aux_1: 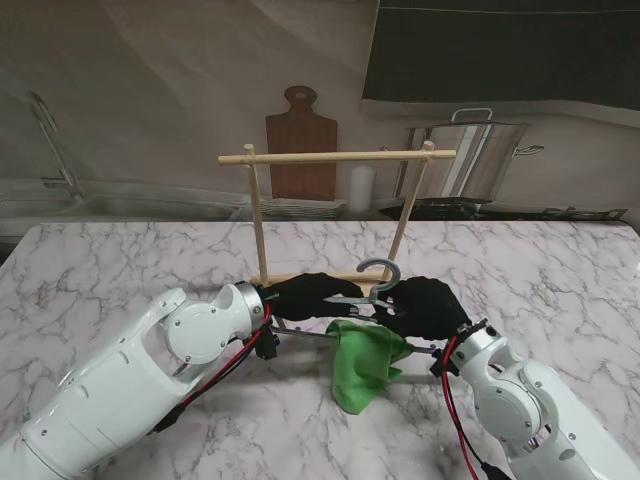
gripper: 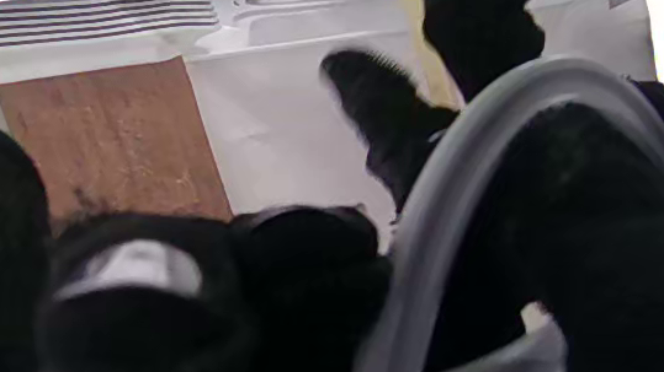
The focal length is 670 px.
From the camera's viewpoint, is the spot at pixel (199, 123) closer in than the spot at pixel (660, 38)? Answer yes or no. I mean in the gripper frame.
yes
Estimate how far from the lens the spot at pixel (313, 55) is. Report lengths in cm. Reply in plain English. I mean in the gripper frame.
The distance between the camera and the spot at pixel (313, 55) comes out to 68.4 cm.
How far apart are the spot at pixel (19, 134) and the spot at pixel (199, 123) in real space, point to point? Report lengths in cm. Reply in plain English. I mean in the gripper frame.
The estimated distance from the spot at pixel (199, 123) to the spot at pixel (19, 134) is 15.4 cm.
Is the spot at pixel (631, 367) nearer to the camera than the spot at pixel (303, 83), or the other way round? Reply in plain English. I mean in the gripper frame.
Between the spot at pixel (303, 83) and the spot at pixel (631, 367), the one closer to the camera is the spot at pixel (631, 367).
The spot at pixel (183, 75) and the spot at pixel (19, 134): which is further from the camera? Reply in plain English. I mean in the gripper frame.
Seen from the camera, of the spot at pixel (183, 75) and the spot at pixel (19, 134) the further one is the spot at pixel (183, 75).
